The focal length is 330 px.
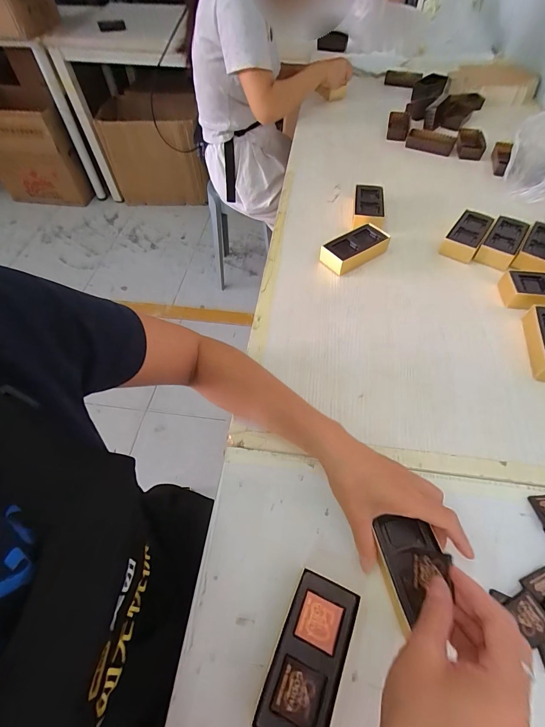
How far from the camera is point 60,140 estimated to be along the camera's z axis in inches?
80.41

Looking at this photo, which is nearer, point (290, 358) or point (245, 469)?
point (245, 469)

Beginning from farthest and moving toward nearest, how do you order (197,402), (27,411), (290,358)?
(197,402) > (290,358) > (27,411)

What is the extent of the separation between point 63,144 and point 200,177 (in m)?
0.888

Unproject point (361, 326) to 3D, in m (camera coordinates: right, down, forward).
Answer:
(0.133, -0.055, 0.493)

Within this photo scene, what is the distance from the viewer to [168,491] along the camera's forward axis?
0.608 meters

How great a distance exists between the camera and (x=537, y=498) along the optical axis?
36.0 centimetres

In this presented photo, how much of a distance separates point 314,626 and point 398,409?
0.258 metres

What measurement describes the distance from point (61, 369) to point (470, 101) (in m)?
1.280

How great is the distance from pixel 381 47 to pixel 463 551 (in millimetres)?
1849

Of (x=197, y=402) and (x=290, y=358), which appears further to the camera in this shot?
(x=197, y=402)

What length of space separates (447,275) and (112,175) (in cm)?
239.6

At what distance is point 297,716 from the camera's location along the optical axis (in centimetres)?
24.9

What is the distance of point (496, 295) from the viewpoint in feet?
1.787

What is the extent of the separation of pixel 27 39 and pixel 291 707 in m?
2.561

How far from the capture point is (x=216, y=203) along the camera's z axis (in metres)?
1.389

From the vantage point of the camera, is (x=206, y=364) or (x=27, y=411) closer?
(x=27, y=411)

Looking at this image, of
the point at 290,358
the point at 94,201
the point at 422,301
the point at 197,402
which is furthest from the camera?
the point at 94,201

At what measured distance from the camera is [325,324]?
50.0 centimetres

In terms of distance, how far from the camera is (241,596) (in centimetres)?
31.7

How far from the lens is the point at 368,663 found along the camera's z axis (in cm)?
29.0

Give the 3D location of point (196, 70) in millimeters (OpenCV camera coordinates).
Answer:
(-240, -927, 1048)

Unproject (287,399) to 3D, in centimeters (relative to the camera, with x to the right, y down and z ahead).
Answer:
(1.7, 3.9, 35.9)
